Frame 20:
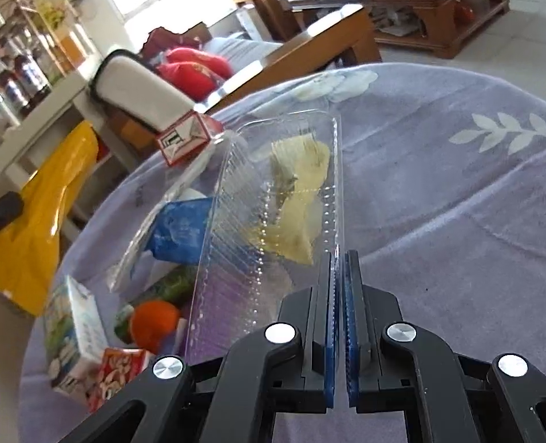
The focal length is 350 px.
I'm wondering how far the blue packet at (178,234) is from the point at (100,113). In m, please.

Estimated: 0.94 metres.

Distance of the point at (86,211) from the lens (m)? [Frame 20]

It's roughly 1.33 metres from the lens.

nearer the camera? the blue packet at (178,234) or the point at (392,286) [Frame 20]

That would be the point at (392,286).

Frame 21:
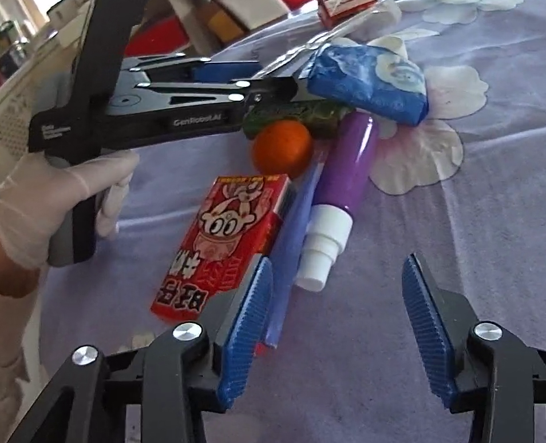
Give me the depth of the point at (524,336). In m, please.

Its depth is about 0.10 metres.

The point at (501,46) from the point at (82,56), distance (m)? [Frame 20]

~2.11 metres

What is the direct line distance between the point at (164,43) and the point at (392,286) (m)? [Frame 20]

2.51 metres or so.

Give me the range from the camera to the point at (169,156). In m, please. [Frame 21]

It's about 0.28 metres away.

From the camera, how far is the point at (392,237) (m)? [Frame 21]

About 0.16 metres from the camera.

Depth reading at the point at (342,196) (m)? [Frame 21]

Close to 0.16 metres.

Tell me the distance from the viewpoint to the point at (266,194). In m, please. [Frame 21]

Looks like 0.17 metres.

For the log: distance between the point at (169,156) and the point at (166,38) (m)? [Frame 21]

Approximately 0.91 metres.

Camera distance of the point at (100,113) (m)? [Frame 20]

Close to 0.96 metres.

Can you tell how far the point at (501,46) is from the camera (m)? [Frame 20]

It's roughly 1.36 metres from the lens.

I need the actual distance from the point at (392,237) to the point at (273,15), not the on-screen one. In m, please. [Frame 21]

About 0.91 metres apart.

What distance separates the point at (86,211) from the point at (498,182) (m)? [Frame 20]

They're about 1.48 metres apart.

